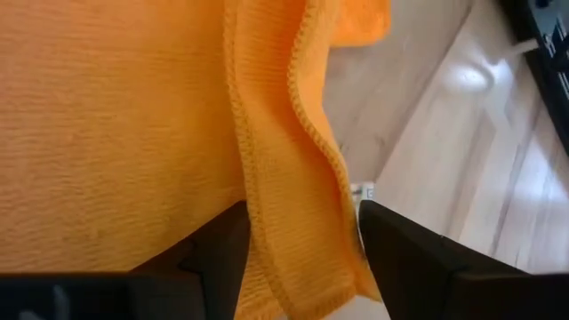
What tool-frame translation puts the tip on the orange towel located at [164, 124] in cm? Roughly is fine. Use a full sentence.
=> The fingertips need to go 5 cm to the left, 3 cm up and 0 cm forward.
